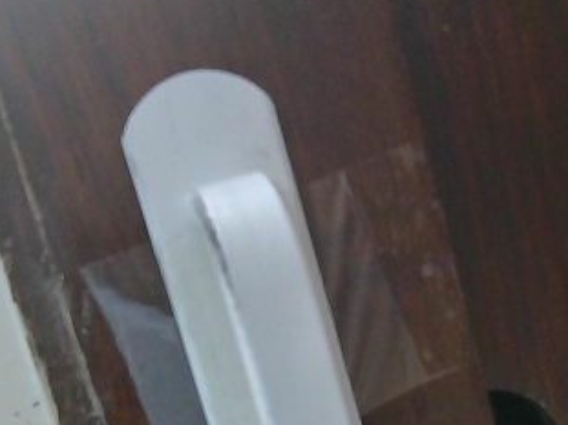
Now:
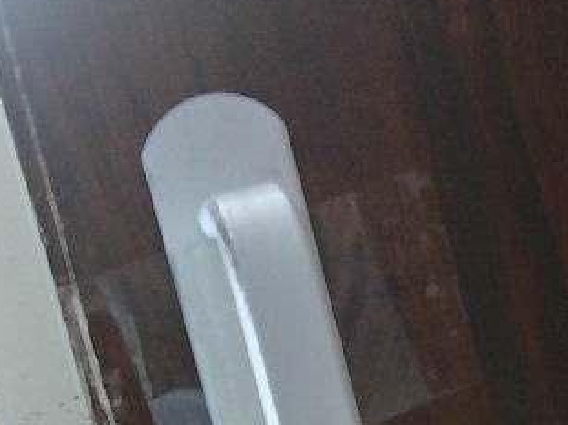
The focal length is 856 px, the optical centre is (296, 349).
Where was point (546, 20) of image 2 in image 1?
out of view
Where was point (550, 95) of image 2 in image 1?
out of view
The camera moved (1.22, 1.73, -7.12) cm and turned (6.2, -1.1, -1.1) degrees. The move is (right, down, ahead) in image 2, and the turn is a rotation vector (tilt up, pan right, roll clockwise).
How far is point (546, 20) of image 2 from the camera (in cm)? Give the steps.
Same point in image 1: out of view, so can't triangulate
Depth by eye ≈ 27.5 cm
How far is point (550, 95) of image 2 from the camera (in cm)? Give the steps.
Same point in image 1: out of view, so can't triangulate
Depth by eye ≈ 27.6 cm
